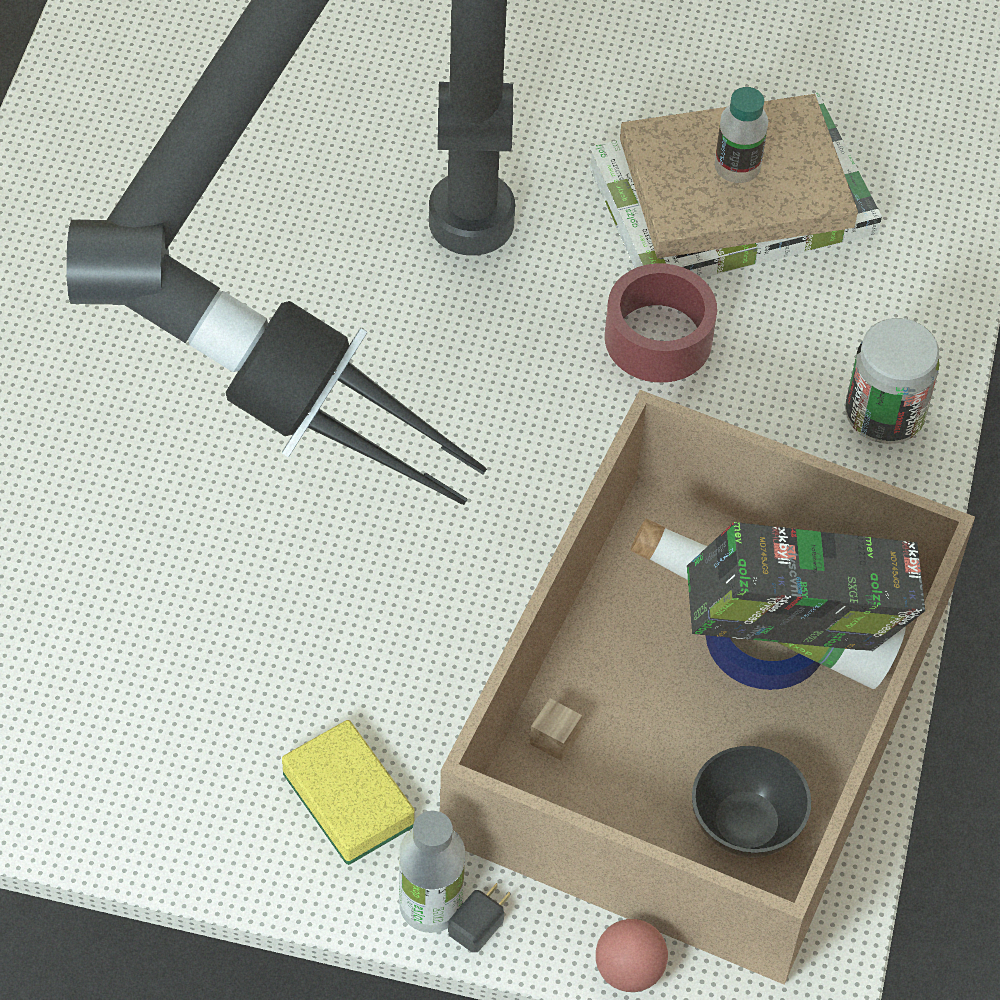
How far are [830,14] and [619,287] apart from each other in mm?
442

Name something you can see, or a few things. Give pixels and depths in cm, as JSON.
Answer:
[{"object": "block", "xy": [555, 729], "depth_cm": 235.3}, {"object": "box", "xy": [804, 587], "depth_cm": 224.2}]

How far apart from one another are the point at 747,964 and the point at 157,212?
2.481ft

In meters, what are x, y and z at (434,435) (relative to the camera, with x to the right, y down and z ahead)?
(-0.047, -0.046, 2.059)

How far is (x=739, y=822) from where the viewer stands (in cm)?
234.1

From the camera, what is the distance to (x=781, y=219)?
8.627ft

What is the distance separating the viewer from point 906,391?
248.9 centimetres

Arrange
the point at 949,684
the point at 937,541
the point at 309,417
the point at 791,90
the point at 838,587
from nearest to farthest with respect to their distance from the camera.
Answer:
the point at 309,417 → the point at 838,587 → the point at 937,541 → the point at 791,90 → the point at 949,684

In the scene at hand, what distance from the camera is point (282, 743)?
237.6 centimetres

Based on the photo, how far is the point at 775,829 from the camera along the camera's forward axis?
7.670 ft

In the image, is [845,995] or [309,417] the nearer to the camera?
[309,417]

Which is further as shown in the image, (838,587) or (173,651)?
(173,651)

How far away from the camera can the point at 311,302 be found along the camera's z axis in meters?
2.626

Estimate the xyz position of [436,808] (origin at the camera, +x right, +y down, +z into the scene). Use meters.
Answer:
(-0.052, 0.251, 2.347)

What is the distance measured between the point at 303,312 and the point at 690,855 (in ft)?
1.925

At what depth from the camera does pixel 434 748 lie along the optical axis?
7.801ft

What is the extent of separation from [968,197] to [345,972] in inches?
39.13

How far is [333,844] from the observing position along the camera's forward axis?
7.616 feet
